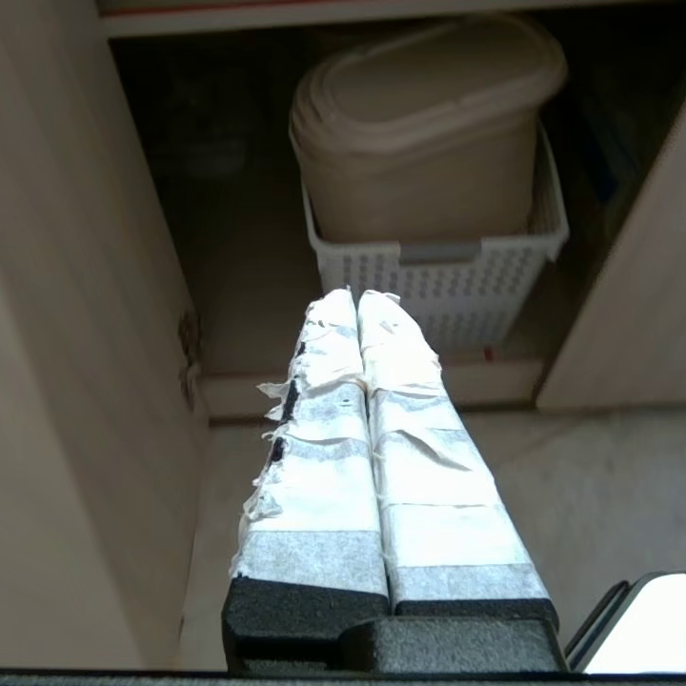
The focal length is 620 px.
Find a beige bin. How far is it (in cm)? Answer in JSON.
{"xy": [414, 110], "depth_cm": 52.2}
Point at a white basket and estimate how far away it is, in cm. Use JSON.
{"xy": [461, 284], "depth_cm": 65.6}
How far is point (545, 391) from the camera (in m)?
0.71
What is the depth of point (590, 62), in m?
0.70
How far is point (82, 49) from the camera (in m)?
0.41
